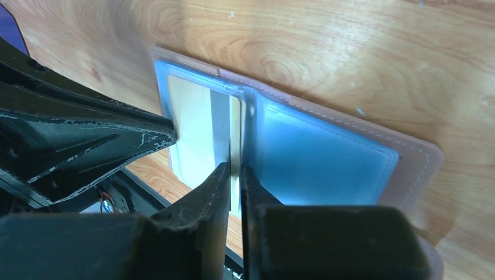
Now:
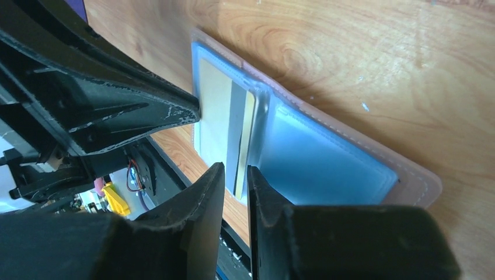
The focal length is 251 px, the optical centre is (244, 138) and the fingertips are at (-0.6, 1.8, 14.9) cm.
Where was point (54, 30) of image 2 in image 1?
out of view
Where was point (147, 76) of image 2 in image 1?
[112, 105]
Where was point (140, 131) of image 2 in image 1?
[113, 165]
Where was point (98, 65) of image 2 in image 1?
[53, 101]
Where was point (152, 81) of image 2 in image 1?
[118, 110]
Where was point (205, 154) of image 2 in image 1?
[186, 176]
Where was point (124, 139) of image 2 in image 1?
[96, 177]
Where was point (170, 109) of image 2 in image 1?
[144, 136]
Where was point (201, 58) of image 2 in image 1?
[168, 75]
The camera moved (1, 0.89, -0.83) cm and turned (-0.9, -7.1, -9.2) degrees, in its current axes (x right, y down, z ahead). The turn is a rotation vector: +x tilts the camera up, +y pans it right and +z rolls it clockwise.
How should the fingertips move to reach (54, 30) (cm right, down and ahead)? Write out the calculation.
Match in image 1: out of view, so can't triangulate
Estimated depth ≈ 13.5 cm
Right of the camera ≈ -10.4 cm
Down from the camera ≈ -5.9 cm
From the fingertips = (right, down, depth) − fingertips = (-10.4, -5.9, 13.5) − (-0.6, 1.8, 14.9) = (-9.8, -7.7, -1.4) cm
Would the fingertips close on that exact spot? no
